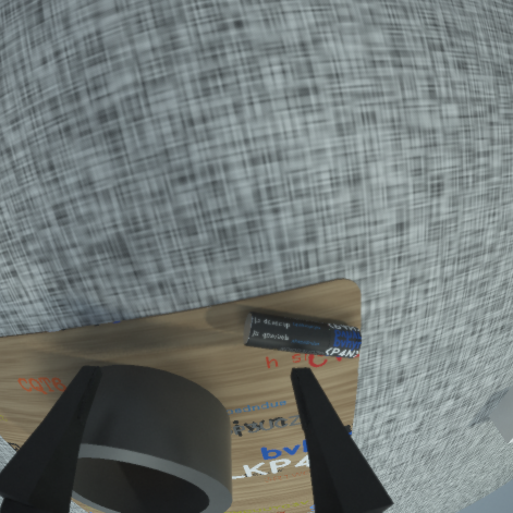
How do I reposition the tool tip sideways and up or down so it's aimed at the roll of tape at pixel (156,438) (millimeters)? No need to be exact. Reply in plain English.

15mm to the left and 17mm down, roughly.

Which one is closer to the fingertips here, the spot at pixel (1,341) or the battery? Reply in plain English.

Pretty sure it's the battery.

